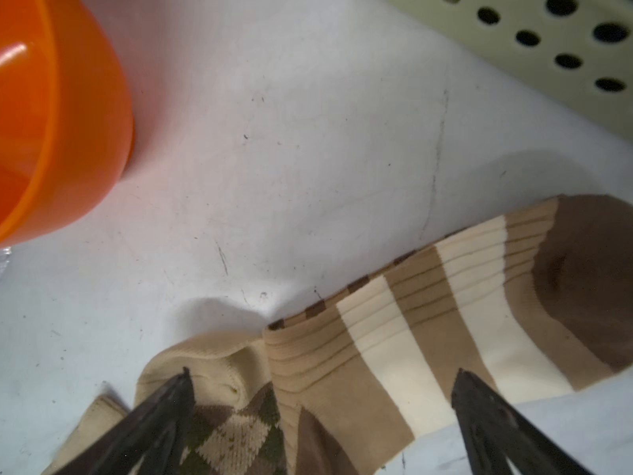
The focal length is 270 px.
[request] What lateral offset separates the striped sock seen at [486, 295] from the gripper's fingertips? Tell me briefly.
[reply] Roughly 6.8 cm to the right.
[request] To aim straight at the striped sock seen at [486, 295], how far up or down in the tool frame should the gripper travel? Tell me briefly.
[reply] Estimate: 1.8 cm up.
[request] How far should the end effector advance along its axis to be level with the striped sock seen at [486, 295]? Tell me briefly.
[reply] Estimated 2.7 cm.
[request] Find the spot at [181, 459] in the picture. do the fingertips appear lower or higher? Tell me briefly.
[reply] In the picture, the fingertips appear higher than the spot at [181, 459].
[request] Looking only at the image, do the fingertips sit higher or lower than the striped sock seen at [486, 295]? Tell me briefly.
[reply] In the image, the fingertips appear lower than the striped sock seen at [486, 295].
